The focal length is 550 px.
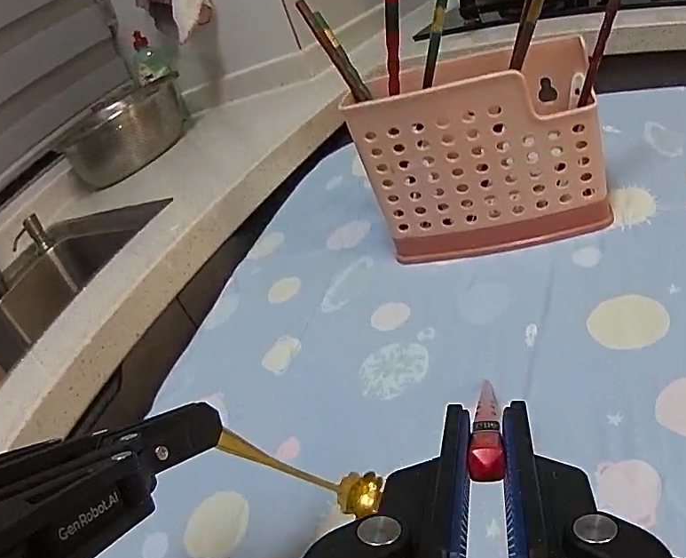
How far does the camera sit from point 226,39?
962mm

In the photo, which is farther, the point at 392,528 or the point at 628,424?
the point at 628,424

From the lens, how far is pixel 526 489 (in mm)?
85

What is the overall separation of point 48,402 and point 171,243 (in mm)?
206

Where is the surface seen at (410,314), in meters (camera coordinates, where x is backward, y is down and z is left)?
(-0.407, 0.026, -0.050)

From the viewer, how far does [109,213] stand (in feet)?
2.552

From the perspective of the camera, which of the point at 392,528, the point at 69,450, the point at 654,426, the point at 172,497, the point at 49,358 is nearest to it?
the point at 392,528

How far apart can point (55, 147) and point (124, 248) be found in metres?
0.424

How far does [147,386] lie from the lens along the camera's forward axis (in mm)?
524

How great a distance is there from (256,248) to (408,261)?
20.1cm

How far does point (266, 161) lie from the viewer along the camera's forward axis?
65.5 cm

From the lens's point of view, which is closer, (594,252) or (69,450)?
(69,450)

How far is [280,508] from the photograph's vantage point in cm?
31.6

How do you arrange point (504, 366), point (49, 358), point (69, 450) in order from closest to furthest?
1. point (69, 450)
2. point (504, 366)
3. point (49, 358)

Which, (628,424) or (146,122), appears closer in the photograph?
(628,424)

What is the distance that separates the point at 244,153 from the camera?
703 mm

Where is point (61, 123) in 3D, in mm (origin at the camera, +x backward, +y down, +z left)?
(-1005, -308, 602)

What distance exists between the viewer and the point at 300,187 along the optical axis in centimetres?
68.6

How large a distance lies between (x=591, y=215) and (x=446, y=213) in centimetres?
11.5

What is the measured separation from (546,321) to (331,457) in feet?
0.545

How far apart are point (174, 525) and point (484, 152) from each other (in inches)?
13.41

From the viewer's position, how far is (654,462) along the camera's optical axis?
0.235 metres

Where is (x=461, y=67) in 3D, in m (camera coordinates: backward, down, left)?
(-0.405, -0.167, -0.086)
